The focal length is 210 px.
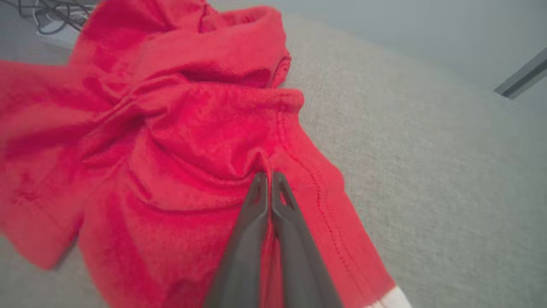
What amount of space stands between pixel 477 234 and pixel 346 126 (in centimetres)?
10.8

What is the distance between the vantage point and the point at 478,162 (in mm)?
160

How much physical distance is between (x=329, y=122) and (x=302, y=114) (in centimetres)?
2.0

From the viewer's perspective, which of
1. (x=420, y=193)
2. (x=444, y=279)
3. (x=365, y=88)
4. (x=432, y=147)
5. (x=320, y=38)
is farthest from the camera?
(x=320, y=38)

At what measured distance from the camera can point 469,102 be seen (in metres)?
0.209

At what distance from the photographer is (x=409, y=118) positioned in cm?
16.9

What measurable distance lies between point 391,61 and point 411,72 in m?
0.024

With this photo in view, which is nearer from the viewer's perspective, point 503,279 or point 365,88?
point 503,279

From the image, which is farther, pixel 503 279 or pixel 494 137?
pixel 494 137

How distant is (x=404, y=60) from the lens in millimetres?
226

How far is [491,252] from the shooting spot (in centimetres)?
12.3

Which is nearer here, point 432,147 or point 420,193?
point 420,193

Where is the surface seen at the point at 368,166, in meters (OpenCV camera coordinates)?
(0.062, 0.002, 0.135)

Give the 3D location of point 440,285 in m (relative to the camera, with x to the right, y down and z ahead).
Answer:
(0.090, 0.065, 0.108)

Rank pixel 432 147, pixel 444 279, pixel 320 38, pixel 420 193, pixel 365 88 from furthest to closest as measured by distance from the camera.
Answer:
pixel 320 38 > pixel 365 88 > pixel 432 147 > pixel 420 193 > pixel 444 279

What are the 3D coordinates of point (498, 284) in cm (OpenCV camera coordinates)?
(13.2, 7.1, 11.4)

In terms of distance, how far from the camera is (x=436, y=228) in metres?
0.123

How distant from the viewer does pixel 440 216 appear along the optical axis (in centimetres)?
12.8

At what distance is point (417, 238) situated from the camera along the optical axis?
0.118 metres

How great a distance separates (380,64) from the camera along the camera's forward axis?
0.207 metres

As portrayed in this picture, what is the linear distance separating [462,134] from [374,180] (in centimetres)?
11.4

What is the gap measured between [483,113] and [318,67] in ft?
0.590
